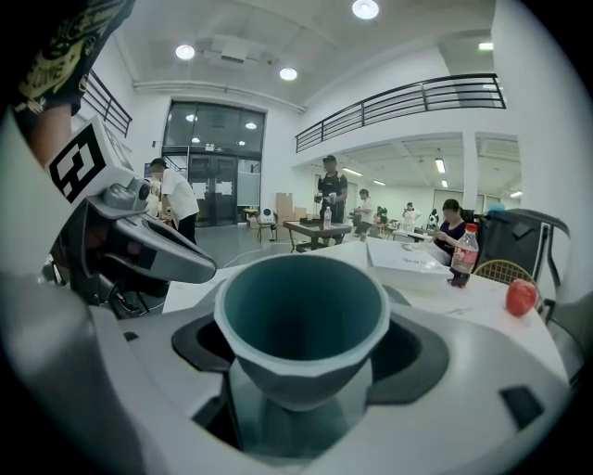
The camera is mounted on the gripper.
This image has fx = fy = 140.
Compare the depth of pixel [199, 195] and pixel [180, 301]. Which is farther? Tell me briefly. -> The more distant is pixel [199, 195].
Compare the depth of pixel [211, 149] and pixel [376, 179]. Which is farther? Tell me briefly. -> The more distant is pixel [376, 179].
Compare the depth of pixel [208, 176] and pixel [281, 167]. Which is farther? Tell me briefly. -> The more distant is pixel [281, 167].
